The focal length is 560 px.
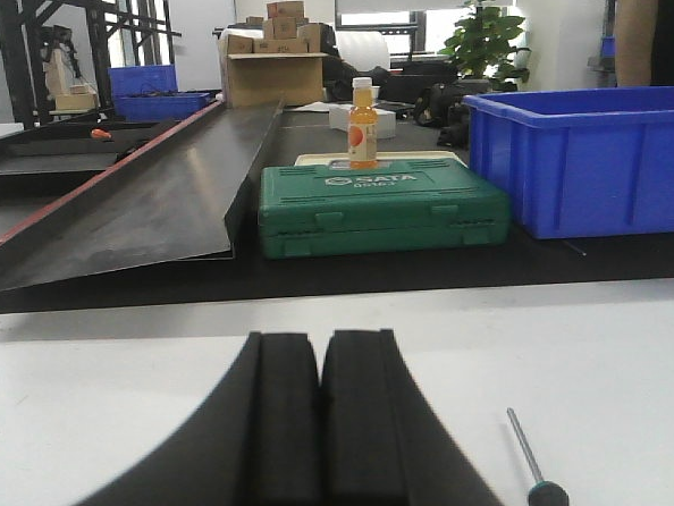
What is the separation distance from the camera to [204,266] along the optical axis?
74.0cm

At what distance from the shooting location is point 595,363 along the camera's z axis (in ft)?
1.849

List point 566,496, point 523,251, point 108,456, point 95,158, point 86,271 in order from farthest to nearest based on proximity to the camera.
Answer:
point 95,158 → point 523,251 → point 86,271 → point 108,456 → point 566,496

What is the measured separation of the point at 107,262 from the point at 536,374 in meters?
0.475

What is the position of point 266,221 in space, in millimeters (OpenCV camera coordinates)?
(-92, -40, 721)

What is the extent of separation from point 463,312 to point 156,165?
870 mm

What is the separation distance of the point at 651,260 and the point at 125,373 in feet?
2.176

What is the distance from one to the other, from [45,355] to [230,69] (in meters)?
2.078

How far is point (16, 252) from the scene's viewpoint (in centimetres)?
70.5

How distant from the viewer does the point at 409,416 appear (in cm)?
8.9

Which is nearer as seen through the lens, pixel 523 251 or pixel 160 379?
pixel 160 379

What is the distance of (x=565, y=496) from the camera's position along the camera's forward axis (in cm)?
38.1

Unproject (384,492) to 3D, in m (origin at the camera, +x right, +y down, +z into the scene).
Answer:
(0.006, 0.031, 0.074)

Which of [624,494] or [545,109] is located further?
[545,109]

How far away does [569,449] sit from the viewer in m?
0.449

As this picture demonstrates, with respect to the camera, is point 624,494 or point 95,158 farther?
point 95,158

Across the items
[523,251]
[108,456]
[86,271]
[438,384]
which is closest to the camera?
[108,456]

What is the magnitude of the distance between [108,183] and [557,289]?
799 mm

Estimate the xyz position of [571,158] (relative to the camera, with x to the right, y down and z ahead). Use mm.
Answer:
(303, -123, 737)

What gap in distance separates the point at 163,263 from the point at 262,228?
146mm

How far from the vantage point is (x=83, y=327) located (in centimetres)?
65.5

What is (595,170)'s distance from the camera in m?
0.745

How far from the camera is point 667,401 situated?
50.5 cm
